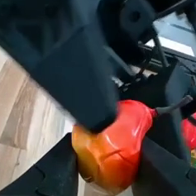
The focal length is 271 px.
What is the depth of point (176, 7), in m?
0.17
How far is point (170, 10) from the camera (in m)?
0.17
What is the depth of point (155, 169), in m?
0.07
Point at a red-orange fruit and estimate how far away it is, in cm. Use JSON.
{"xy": [109, 146], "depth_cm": 8.5}
